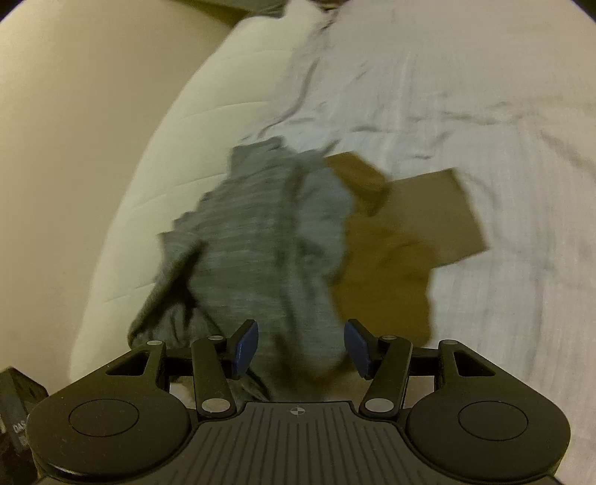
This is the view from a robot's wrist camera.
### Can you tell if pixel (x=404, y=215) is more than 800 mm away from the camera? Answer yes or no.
No

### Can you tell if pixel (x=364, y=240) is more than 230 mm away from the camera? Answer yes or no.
Yes

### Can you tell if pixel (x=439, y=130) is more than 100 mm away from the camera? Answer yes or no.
Yes

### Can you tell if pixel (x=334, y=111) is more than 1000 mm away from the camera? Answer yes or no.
No

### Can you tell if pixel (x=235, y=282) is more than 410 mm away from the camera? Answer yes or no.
No

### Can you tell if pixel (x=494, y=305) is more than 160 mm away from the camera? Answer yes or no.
Yes

